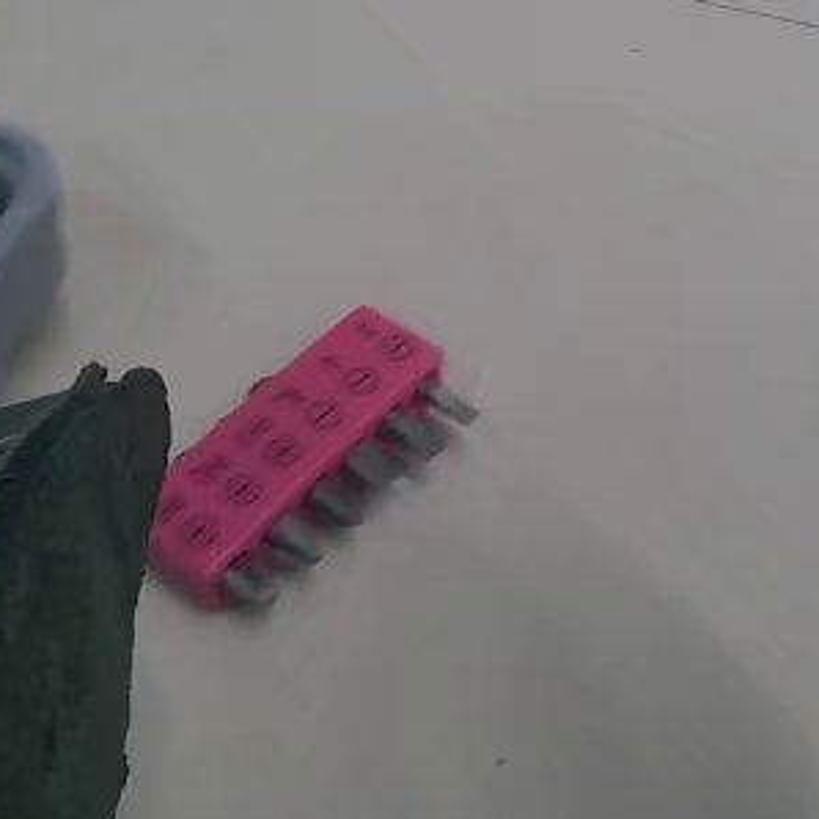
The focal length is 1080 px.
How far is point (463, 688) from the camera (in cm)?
13.2
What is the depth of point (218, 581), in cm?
13.4
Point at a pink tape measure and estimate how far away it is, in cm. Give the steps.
Pixel: (342, 421)
Opposite edges: (169, 579), (430, 343)
Size in pixels = sqrt((430 - 169)^2 + (579 - 343)^2) = 352 px
True size ≈ 4.8 cm
Distance = focal length * true size / size in pixels = 1080 * 4.8 / 352 = 14.7 cm
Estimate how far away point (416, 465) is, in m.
0.154
